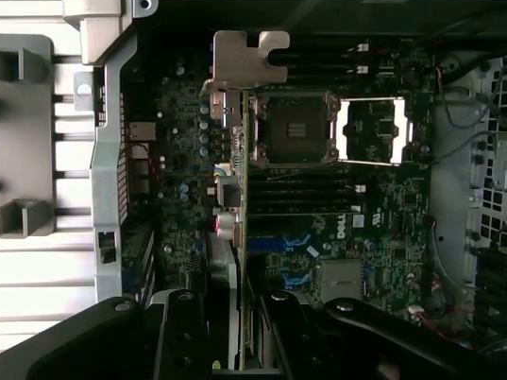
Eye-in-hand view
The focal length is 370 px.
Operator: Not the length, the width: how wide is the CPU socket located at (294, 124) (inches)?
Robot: 3.1
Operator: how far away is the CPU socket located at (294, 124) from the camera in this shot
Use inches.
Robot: 14.5
